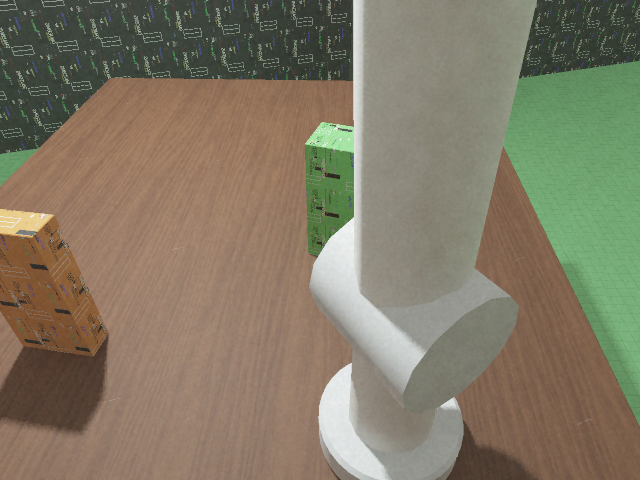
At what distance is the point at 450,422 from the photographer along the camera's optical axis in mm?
440

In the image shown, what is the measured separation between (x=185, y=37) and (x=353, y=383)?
2744mm

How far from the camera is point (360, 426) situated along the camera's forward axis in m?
0.417

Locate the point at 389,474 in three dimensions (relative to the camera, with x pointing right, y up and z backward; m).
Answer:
(0.059, -0.199, -0.404)

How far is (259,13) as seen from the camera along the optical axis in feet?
9.003

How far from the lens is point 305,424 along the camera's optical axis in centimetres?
47.7

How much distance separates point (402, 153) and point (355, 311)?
130 millimetres

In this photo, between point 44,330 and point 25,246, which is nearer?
point 25,246

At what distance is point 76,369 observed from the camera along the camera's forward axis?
1.735ft

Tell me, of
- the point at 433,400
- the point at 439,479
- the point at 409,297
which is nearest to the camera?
the point at 409,297

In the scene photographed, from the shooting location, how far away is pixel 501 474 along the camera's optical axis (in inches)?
17.24

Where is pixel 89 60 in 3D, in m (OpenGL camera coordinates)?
(-1.267, 0.987, -2.625)

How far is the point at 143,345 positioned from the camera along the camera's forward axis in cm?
55.3

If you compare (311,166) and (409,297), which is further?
(311,166)

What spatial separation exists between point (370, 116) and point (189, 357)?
1.323 feet

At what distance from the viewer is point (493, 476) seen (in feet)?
1.432

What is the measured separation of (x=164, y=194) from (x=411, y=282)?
1.980 feet

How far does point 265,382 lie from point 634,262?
6.766ft

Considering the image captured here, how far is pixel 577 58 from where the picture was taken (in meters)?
3.635

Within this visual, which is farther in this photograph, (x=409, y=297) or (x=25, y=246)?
(x=25, y=246)

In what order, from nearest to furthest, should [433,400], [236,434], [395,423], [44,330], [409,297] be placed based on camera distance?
[409,297] < [433,400] < [395,423] < [236,434] < [44,330]

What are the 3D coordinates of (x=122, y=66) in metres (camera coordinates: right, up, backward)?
(-1.114, 0.979, -2.695)

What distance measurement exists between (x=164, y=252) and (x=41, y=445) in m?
0.285
